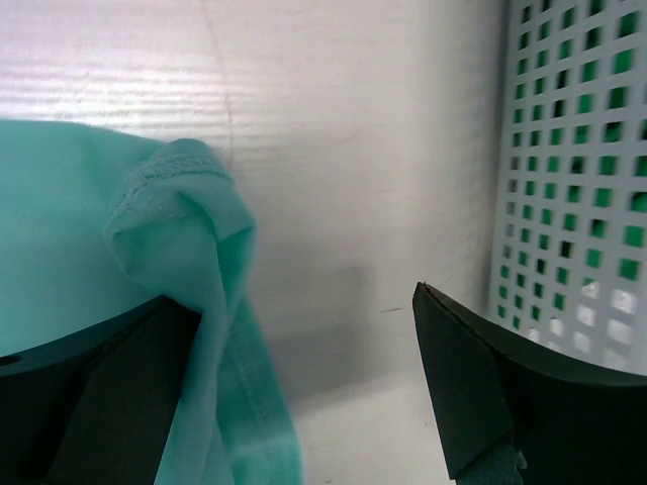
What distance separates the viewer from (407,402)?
0.726 ft

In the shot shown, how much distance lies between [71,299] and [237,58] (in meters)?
0.111

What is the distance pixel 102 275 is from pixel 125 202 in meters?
0.034

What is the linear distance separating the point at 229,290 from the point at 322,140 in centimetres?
7.6

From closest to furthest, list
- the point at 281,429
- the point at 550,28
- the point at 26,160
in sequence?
the point at 26,160 < the point at 550,28 < the point at 281,429

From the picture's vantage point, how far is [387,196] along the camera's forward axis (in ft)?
0.625

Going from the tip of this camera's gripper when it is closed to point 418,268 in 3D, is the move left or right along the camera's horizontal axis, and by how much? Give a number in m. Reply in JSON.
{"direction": "right", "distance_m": 0.055}

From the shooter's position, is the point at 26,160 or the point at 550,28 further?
the point at 550,28

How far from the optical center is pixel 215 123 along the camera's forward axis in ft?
0.515

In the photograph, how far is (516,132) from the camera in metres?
0.182

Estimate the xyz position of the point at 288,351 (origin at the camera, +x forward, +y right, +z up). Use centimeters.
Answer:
(18.9, -1.7, -4.9)

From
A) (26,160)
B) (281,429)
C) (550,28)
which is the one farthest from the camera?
(281,429)

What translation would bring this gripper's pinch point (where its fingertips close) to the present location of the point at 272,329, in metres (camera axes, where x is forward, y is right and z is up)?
(0.034, -0.018, -0.021)

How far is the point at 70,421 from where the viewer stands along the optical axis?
0.073 m

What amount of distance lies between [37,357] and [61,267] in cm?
7.6

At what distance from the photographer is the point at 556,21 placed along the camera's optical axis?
0.152 m

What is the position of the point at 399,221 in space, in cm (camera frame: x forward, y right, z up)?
(19.6, 3.7, 1.3)

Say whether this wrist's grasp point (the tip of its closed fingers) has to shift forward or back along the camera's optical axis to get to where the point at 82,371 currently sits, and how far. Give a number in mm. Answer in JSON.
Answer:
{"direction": "back", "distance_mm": 73}

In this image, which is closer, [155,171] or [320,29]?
[155,171]

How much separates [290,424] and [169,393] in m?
0.088

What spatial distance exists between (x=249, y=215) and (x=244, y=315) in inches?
1.73

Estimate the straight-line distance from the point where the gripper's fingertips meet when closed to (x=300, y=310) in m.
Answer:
0.040

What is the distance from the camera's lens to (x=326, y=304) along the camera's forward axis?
0.190m

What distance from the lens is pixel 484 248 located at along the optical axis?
0.217 m

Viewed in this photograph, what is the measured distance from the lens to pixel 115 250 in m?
0.133

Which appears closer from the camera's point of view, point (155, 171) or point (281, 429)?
point (155, 171)

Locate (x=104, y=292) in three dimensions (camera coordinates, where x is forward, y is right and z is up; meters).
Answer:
(0.147, -0.082, -0.016)
